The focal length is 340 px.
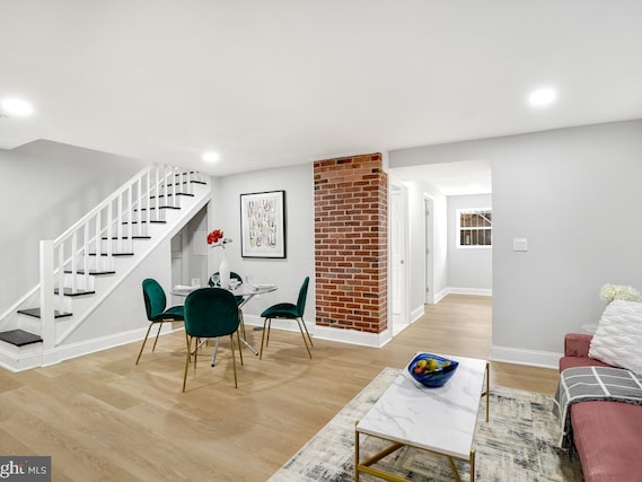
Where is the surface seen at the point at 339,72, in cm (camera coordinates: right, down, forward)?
(12, -108, 220)

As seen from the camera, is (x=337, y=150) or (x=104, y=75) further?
(x=337, y=150)

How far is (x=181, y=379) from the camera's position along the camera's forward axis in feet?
10.5

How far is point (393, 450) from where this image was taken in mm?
1913

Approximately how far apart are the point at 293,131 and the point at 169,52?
1528mm

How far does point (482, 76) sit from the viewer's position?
2.21 m

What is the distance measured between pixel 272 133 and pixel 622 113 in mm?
3142

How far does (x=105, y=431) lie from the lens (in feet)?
7.66

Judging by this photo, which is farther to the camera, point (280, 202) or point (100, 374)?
point (280, 202)

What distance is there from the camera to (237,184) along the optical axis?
5.48 metres

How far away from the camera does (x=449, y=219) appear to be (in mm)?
8103

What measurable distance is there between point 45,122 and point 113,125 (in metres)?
0.55

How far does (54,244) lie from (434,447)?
4.22m

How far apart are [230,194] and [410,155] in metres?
2.96

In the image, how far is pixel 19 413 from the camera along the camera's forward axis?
102 inches

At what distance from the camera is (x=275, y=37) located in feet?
5.99

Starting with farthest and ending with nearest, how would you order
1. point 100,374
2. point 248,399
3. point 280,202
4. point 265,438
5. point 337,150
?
point 280,202, point 337,150, point 100,374, point 248,399, point 265,438

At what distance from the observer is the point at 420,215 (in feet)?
18.9

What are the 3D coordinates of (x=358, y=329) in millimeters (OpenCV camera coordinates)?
(463, 1084, 4184)

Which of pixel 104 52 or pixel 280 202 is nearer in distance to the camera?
pixel 104 52

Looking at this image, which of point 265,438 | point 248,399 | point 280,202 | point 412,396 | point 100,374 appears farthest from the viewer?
point 280,202

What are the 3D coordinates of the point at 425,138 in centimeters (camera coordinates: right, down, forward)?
(113, -110, 362)

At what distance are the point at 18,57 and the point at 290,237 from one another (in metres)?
3.32
